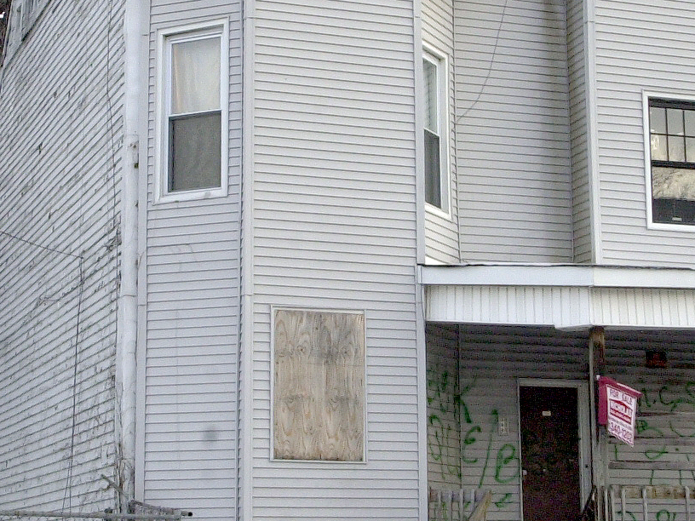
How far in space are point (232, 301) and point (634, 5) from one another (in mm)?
5959

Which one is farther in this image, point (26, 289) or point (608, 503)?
point (26, 289)

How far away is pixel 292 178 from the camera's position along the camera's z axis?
15293mm

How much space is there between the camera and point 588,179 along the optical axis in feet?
56.4

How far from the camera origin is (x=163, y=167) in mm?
15578

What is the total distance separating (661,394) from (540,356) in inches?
60.6

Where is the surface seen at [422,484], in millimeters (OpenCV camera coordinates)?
(709, 2127, 15280)

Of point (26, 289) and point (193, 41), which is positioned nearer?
point (193, 41)

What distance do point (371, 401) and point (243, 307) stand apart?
5.04ft

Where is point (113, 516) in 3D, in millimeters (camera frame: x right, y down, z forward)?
(-1816, 1984, 12545)

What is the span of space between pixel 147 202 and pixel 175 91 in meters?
1.19

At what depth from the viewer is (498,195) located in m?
17.3

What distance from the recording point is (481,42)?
17609 millimetres

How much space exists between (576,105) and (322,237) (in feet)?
12.8

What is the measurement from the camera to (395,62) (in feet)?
52.3

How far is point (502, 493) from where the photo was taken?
1703 centimetres

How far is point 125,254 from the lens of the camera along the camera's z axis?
15.4 m

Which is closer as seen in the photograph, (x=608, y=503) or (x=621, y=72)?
(x=608, y=503)

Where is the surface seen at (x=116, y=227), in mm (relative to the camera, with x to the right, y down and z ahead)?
(-2276, -325, 15734)

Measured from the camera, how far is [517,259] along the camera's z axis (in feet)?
56.5

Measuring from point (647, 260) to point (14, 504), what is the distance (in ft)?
27.8
